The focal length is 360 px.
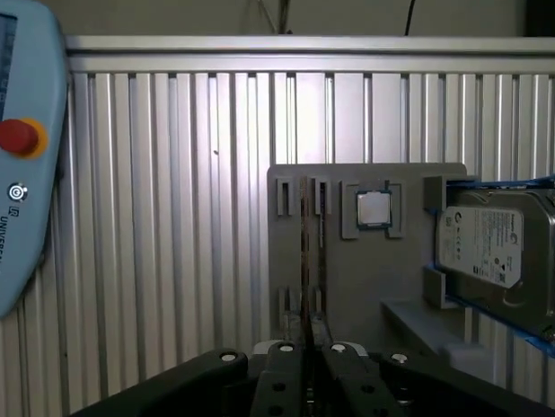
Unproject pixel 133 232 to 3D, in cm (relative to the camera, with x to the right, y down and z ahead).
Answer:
(-14.6, 2.4, 35.9)

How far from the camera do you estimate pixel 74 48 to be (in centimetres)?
34.7

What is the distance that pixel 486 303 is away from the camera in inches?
11.21

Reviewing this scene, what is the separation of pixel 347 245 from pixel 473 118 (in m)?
0.188

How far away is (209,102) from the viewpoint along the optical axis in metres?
0.357

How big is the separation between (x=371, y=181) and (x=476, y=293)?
0.452 ft

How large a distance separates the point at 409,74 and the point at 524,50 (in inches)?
4.85

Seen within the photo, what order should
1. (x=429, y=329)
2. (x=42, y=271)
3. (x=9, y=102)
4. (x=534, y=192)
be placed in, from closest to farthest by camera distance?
(x=534, y=192), (x=429, y=329), (x=9, y=102), (x=42, y=271)

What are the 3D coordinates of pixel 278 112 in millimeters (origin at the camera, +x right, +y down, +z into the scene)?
(1, -97, 360)

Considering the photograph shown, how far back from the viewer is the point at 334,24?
1.036 meters

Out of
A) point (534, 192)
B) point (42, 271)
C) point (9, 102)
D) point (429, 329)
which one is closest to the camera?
point (534, 192)

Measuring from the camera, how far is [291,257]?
360 millimetres

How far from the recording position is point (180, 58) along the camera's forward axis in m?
0.354

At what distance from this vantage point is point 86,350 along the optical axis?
36.2 cm

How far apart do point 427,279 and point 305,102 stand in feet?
0.716

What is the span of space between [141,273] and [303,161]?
20.2cm

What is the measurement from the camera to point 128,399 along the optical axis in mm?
81

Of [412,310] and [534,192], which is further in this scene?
[412,310]

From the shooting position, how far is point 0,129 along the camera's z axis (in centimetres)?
29.9

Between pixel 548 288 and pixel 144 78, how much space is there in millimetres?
378

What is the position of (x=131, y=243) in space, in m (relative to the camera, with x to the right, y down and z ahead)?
(-0.147, 0.036, 0.356)

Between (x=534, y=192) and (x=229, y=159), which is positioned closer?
(x=534, y=192)
